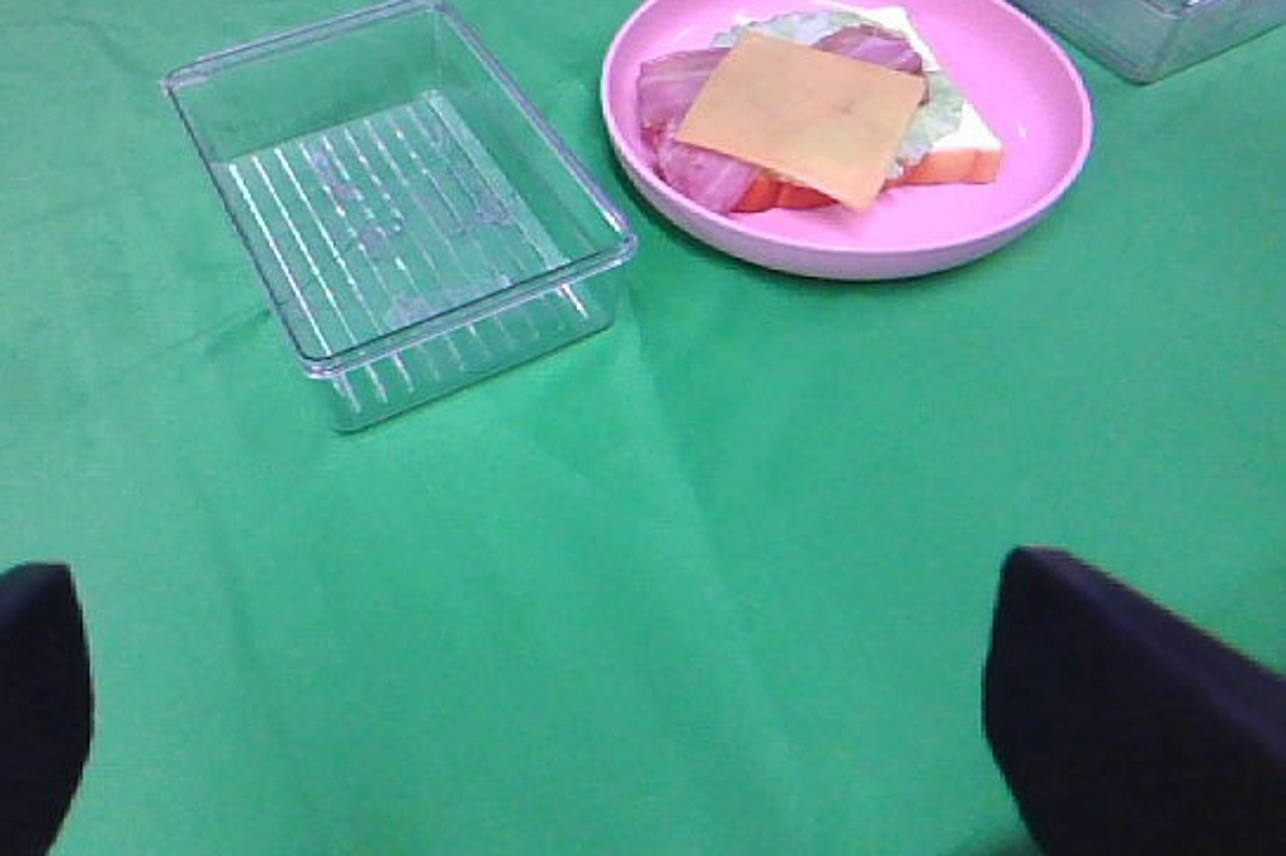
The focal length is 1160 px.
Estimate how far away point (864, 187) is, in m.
0.487
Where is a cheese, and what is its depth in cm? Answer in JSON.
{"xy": [819, 117], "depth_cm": 50.5}
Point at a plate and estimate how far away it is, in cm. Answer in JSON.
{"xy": [1008, 65], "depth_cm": 54.4}
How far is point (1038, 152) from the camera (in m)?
0.512
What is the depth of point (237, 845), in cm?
34.5
